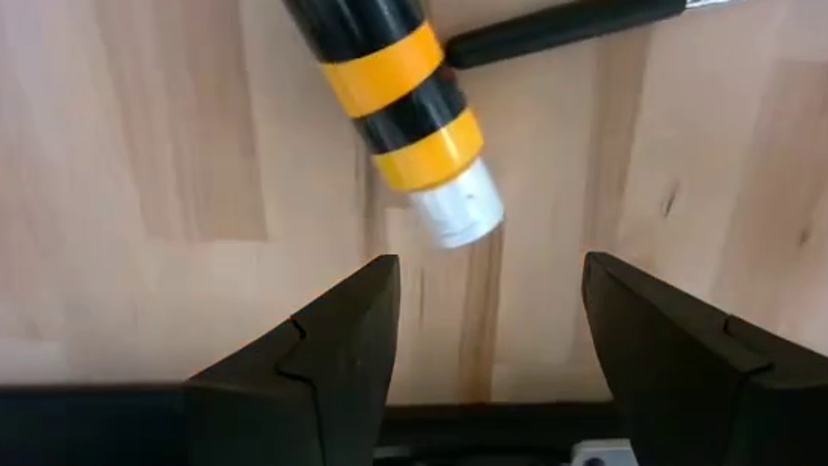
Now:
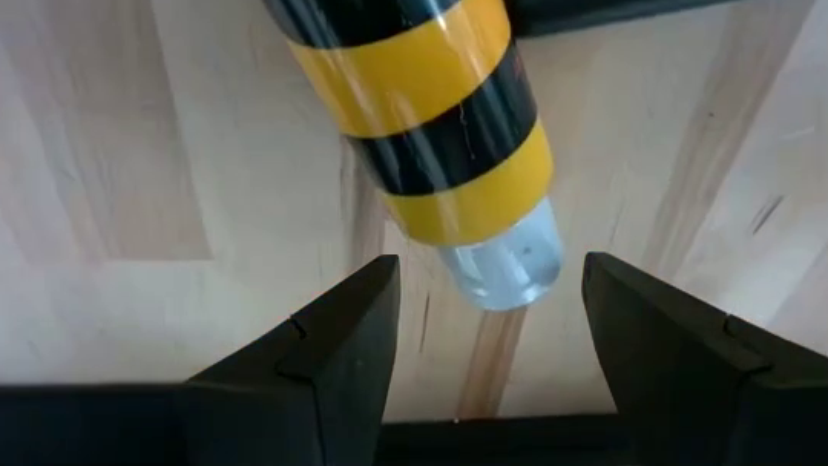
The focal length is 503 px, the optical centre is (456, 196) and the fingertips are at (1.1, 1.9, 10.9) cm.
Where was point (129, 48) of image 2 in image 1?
[231, 82]
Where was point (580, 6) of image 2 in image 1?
[490, 49]
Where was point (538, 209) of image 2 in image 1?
[475, 169]
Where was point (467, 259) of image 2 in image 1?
[433, 202]
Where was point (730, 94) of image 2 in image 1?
[614, 107]
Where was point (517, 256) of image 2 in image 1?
[463, 199]
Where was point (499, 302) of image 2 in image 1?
[460, 238]
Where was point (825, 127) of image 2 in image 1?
[692, 129]
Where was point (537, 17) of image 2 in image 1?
[465, 55]
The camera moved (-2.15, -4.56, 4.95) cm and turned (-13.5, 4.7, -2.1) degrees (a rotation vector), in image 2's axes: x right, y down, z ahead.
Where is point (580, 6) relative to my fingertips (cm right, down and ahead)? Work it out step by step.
Same point in image 1: (490, 49)
Lens distortion: small
With the camera's turn undone = (490, 49) rotated by (13.5, -4.7, 2.1) degrees = (458, -91)
Parallax in x = 458 - 580 = -122 px
Pixels from centre = 458 - 456 = 2 px
Depth = (focal length * move right - pixels from centre * move ahead) / parallax = (503 * (-2.15) - 2 * 4.95) / (-122) = (-1081.45 - 9.9) / (-122) = -1091.35 / (-122) = 8.9 cm
Right of the camera = (x - centre x) * depth / focal length = (580 - 456) * 8.9 / 503 = 2.2 cm
Down from the camera = (y - centre y) * depth / focal length = (6 - 196) * 8.9 / 503 = -3.4 cm
Offset = (right, down, depth) - fingertips = (2.2, -3.4, 8.9) - (1.1, 1.9, 10.9) = (1.1, -5.3, -2.0) cm
Between the fingers? no
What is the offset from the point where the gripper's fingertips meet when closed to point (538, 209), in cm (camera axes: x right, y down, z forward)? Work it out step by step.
Same point in image 1: (475, 169)
Lens distortion: small
With the camera's turn undone = (475, 169) rotated by (13.5, -4.7, 2.1) degrees = (437, 46)
Parallax in y = 46 - 209 = -163 px
Pixels from centre = 46 - 196 = -150 px
Depth = (focal length * move down - pixels from centre * move ahead) / parallax = (503 * (-4.56) - (-150) * 4.95) / (-163) = (-2293.68 - (-742.5)) / (-163) = -1551.18 / (-163) = 9.5 cm
Right of the camera = (x - centre x) * depth / focal length = (538 - 456) * 9.5 / 503 = 1.5 cm
Down from the camera = (y - centre y) * depth / focal length = (209 - 196) * 9.5 / 503 = 0.2 cm
Offset = (right, down, depth) - fingertips = (1.5, 0.2, 9.5) - (1.1, 1.9, 10.9) = (0.4, -1.7, -1.4) cm
Between the fingers? no
